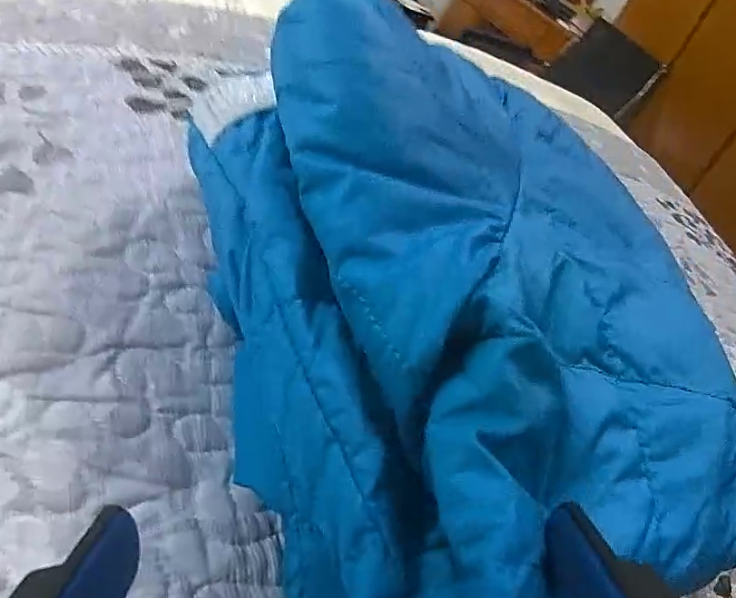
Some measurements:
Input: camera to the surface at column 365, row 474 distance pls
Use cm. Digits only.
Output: 12.1
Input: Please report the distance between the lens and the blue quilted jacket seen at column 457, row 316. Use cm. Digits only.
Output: 12.3
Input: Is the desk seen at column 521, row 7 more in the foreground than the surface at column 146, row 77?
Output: Nope.
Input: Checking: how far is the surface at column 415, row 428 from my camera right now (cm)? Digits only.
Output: 12.3
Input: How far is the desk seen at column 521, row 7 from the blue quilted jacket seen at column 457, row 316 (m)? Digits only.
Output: 2.647
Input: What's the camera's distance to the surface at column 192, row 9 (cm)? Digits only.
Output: 47.0
